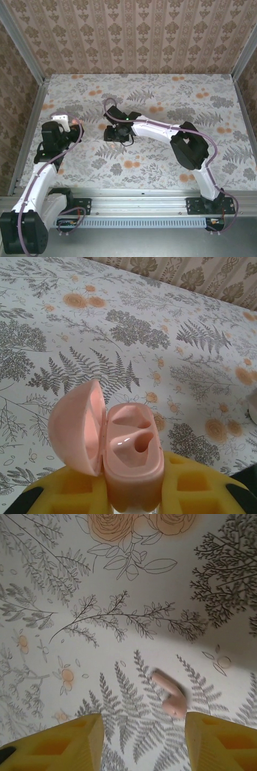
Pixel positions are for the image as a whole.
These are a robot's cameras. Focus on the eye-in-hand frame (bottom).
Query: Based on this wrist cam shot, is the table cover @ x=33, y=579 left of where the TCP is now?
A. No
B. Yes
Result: B. Yes
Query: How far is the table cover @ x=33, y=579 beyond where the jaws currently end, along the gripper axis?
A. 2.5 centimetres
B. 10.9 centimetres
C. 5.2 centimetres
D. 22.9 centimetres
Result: B. 10.9 centimetres
